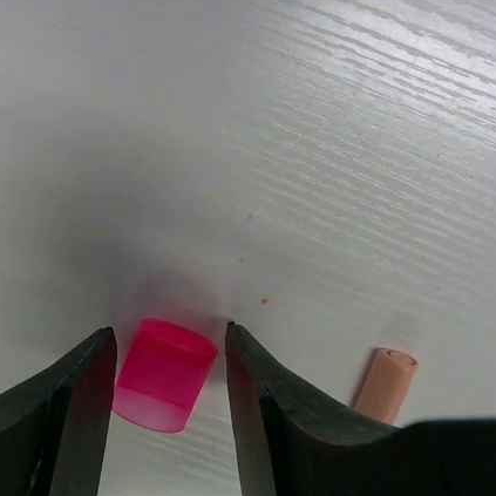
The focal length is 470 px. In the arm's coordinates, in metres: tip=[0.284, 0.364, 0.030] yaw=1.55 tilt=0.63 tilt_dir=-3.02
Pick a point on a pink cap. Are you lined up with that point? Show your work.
Pink cap: at (163, 375)
Where the gripper would land if lowered straight down: (170, 337)
Offset right in the image ≈ -0.002 m
Offset up in the image ≈ -0.011 m
Image right, in the arm's axes = (cos(yaw), sin(yaw)) = (cos(1.55), sin(1.55)) = (0.021, 1.000)
Image up, in the arm's axes = (-sin(yaw), cos(yaw)) = (-1.000, 0.021)
Move = offset right × image right + offset up × image up = -0.002 × (0.021, 1.000) + (-0.011) × (-1.000, 0.021) = (0.011, -0.002) m
Goal = tip + move = (0.284, 0.364) + (0.011, -0.002) = (0.295, 0.362) m
Length of the move = √(0.011² + (-0.002)²) = 0.011 m
Lined up (within 0.02 m)? 0.011 < 0.02, so yes
